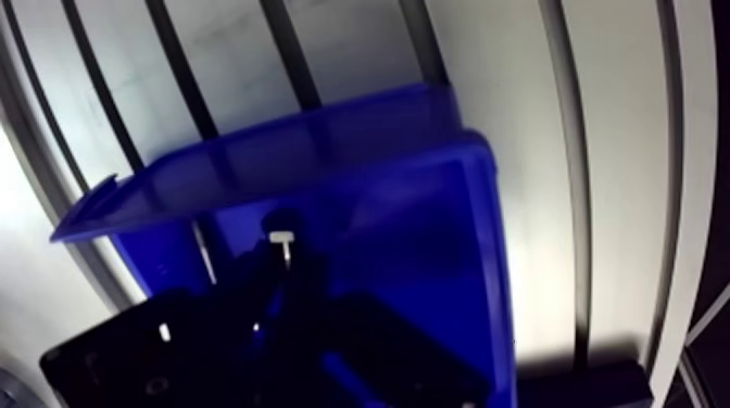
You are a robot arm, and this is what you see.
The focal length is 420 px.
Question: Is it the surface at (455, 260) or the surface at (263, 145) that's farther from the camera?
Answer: surface at (455, 260)

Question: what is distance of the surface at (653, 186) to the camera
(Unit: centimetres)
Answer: 15.2

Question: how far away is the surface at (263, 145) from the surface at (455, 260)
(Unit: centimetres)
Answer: 9.9

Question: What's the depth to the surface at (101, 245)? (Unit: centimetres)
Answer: 22.7

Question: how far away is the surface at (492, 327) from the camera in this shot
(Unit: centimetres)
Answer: 11.2

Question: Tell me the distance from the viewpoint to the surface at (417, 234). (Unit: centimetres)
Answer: 17.9

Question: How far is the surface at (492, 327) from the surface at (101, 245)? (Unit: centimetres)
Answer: 23.3

